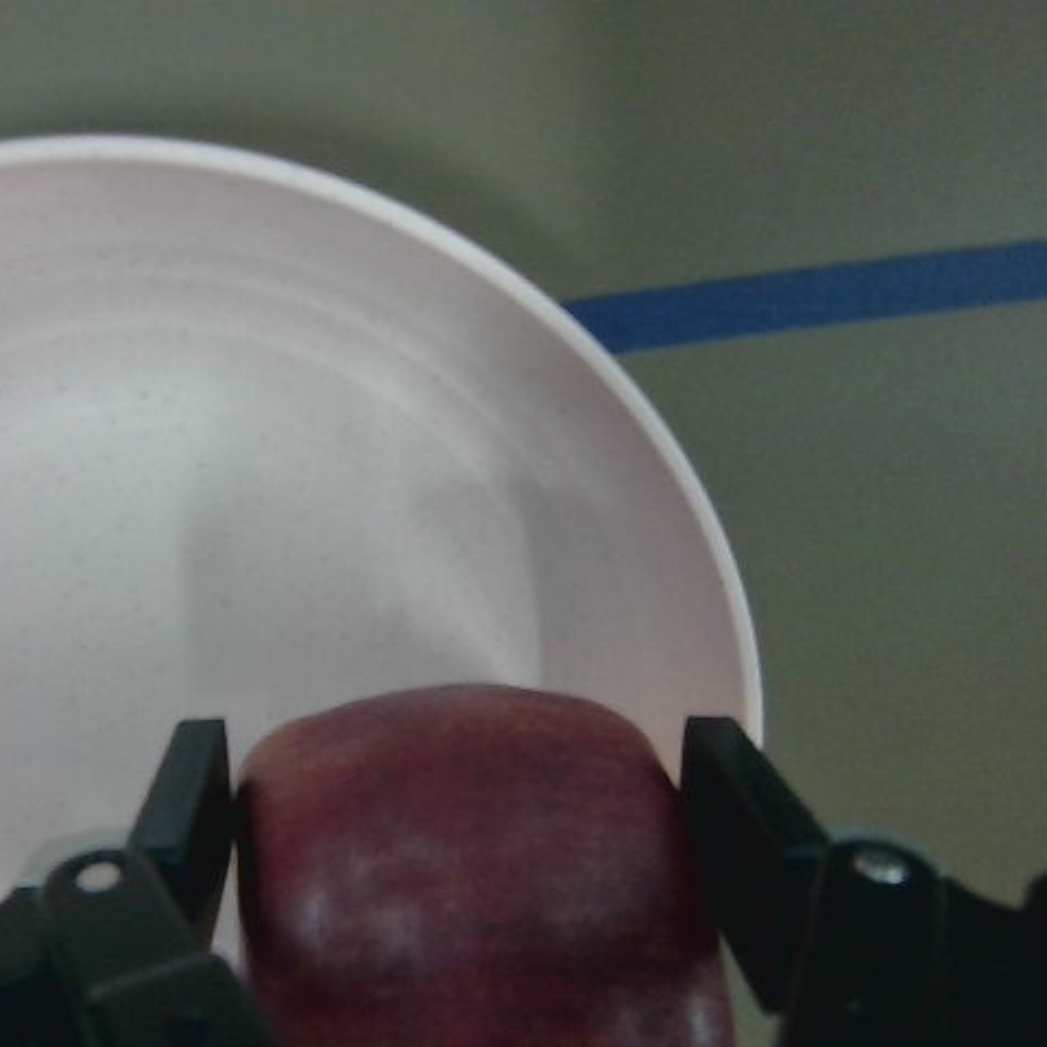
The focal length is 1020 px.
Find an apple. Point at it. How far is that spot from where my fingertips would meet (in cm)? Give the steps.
Where the fingertips would meet: pixel (455, 767), depth ≈ 15.9 cm
Apple: pixel (467, 862), depth ≈ 12.4 cm
Forward = object depth - fingertip depth = 12.4 - 15.9 = -3.5 cm
Right of the fingertips ≈ -0.1 cm
Down from the fingertips ≈ 0.3 cm
Distance = √(forward² + right² + down²) = √((-3.5)² + (-0.1)² + 0.3²) = 3.5 cm
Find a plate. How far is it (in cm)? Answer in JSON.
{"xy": [75, 446], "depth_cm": 16.9}
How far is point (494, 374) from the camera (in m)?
0.157
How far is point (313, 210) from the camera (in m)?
0.144
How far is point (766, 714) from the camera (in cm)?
19.5
